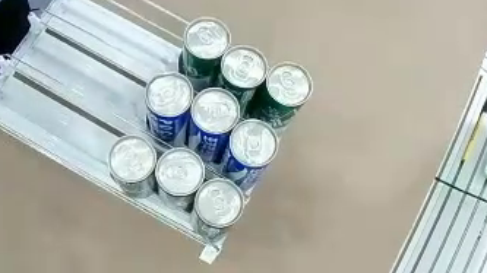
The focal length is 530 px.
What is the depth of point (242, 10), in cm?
72.9
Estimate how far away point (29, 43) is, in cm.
67.6
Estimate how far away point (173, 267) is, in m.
0.65
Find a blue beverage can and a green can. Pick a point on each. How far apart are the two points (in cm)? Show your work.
Blue beverage can: pixel (214, 113), depth ≈ 54.9 cm
Green can: pixel (285, 91), depth ≈ 56.1 cm
Gap across the image ≈ 8.1 cm
Depth gap = 56.1 − 54.9 = 1.2 cm
Total distance = √(gap across the image² + depth gap²) = √(8.1² + 1.2²) = 8.2 cm
